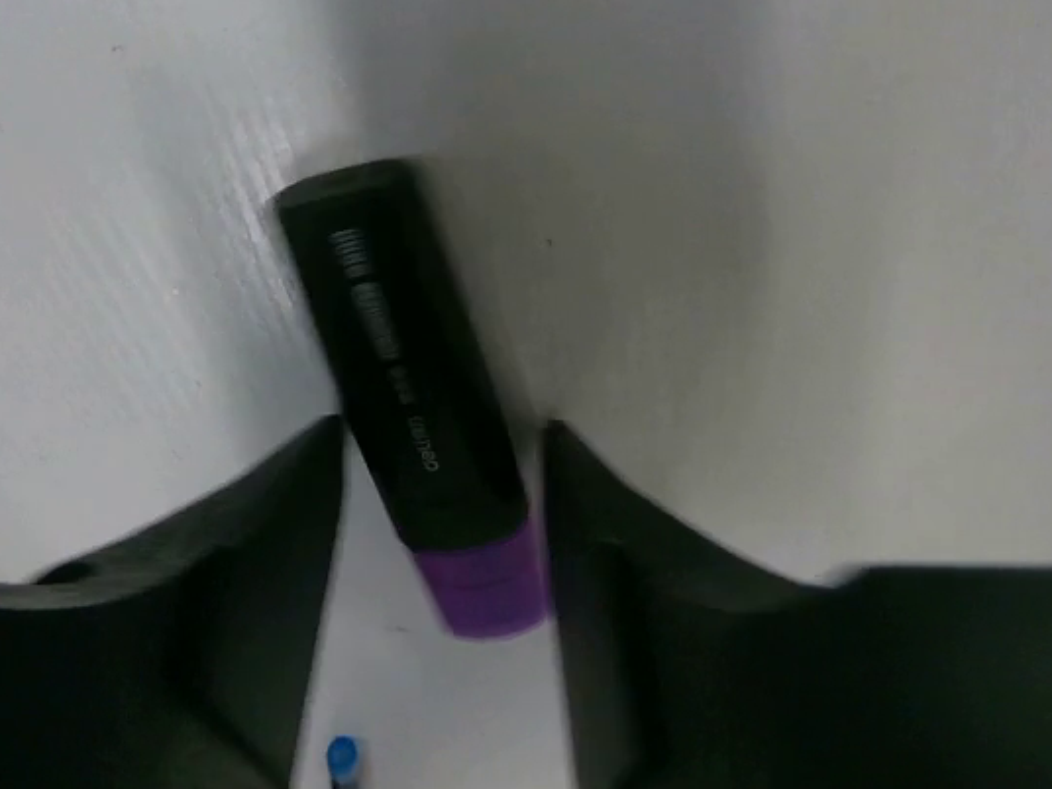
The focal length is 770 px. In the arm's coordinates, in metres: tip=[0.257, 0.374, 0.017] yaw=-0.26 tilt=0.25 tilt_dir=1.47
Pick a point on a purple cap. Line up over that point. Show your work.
Purple cap: at (485, 587)
Spot straight below the gripper: (440, 434)
Error right in the picture ≈ 0.010 m
Error up in the picture ≈ -0.026 m
Picture right, in the arm's axes = (cos(yaw), sin(yaw)) = (cos(-0.26), sin(-0.26)) = (0.966, -0.257)
Picture up, in the arm's axes = (-sin(yaw), cos(yaw)) = (0.257, 0.966)
Move = error right × picture right + error up × picture up = 0.010 × (0.966, -0.257) + (-0.026) × (0.257, 0.966) = (0.003, -0.028) m
Target = tip + move = (0.257, 0.374) + (0.003, -0.028) = (0.260, 0.346) m
Distance to move = √(0.003² + (-0.028)²) = 0.028 m
Already lined up (within 0.02 m)? 0.028 ≥ 0.02, so no
